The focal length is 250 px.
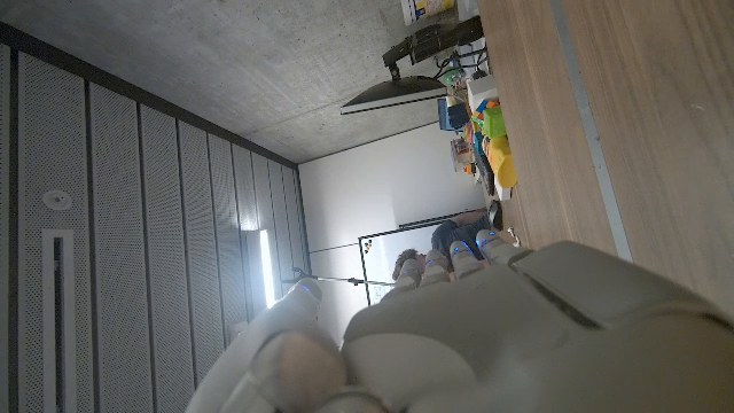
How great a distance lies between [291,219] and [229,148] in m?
0.781

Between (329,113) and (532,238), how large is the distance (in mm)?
1671

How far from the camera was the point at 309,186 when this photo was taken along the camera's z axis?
260.7 centimetres

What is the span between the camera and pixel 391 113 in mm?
2024

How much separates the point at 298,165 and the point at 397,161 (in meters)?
1.037

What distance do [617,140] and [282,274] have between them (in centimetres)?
219.2

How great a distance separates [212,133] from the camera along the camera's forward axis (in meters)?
1.729

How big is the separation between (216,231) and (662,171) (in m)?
1.870

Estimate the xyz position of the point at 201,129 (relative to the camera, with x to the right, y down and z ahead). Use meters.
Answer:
(-1.082, -0.537, 1.647)

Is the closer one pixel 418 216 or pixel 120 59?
pixel 120 59

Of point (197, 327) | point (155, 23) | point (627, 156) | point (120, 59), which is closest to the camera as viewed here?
point (627, 156)

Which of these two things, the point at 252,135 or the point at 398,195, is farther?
the point at 398,195

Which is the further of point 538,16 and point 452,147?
point 452,147

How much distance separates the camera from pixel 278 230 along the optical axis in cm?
218.8

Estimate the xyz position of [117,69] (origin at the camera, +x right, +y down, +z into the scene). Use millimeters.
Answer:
(-1183, -650, 1200)

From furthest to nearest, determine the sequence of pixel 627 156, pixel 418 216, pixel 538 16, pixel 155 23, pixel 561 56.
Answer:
pixel 418 216 → pixel 155 23 → pixel 538 16 → pixel 561 56 → pixel 627 156

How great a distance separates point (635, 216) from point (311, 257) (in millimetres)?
2465

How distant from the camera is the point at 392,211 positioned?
236.8 cm

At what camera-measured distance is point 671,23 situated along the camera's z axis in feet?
0.514

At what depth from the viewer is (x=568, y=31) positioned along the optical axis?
0.259 m

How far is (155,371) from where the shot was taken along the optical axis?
118.9cm

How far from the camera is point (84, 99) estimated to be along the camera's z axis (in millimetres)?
1111

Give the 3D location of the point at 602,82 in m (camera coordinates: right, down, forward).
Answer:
(0.206, -0.111, 0.224)
